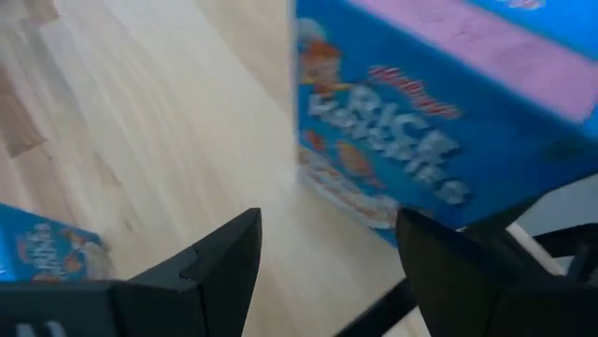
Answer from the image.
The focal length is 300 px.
From the wrist cam's point of view, where is the blue cereal box at (50, 252) relative to the gripper's aim, horizontally and vertically, in m? Answer in a sentence. To aim the arm at the blue cereal box at (50, 252), jog it 0.197m left and 0.079m down.
How far ahead along the tool axis is the blue cereal box at (50, 252) from the TCP, in m? Answer in a sentence. Depth-wise, along the approach, the blue cereal box at (50, 252) lies in front of the fingers by 0.090m.
